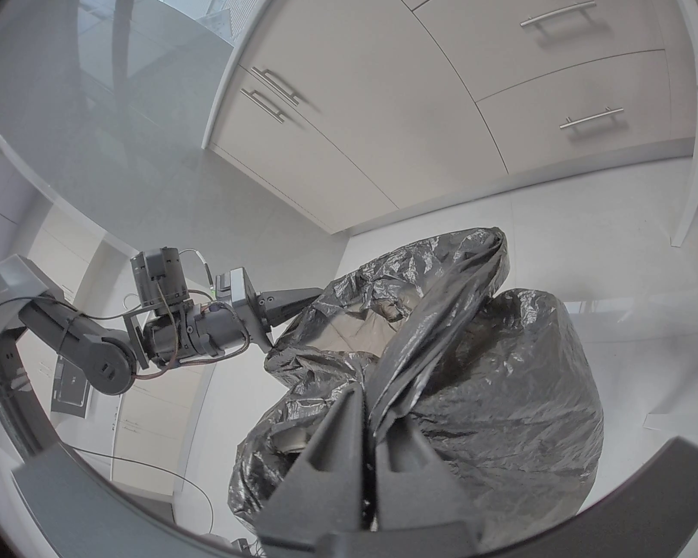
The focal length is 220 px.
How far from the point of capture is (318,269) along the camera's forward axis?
1017 millimetres

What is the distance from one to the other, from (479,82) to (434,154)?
21.5 centimetres

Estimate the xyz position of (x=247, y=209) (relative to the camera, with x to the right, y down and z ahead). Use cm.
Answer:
(-40.1, -26.5, 81.4)

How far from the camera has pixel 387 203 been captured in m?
0.744

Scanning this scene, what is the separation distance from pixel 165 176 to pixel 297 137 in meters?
0.497

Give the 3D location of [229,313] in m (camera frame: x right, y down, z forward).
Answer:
(-0.126, 0.037, 0.221)

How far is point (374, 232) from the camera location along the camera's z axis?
3.301 ft

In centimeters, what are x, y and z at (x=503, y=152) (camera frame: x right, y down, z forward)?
(36.7, -30.1, 41.6)

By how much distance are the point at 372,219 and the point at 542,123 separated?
0.709m

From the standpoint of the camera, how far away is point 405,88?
0.373 meters

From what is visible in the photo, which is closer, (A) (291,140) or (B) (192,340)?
(B) (192,340)

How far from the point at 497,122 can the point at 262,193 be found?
0.841 meters

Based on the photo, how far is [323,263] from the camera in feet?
3.394

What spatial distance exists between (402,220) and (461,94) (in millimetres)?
560

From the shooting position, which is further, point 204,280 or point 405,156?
point 204,280

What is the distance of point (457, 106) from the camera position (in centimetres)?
36.7

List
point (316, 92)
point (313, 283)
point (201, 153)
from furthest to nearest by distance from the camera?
1. point (313, 283)
2. point (201, 153)
3. point (316, 92)

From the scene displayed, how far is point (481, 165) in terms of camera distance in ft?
1.562

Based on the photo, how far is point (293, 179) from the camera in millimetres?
771

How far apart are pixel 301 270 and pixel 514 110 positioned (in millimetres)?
899

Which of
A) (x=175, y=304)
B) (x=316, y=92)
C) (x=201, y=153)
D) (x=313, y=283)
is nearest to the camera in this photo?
(x=175, y=304)

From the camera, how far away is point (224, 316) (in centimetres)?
22.2

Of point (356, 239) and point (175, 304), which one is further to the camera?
point (356, 239)
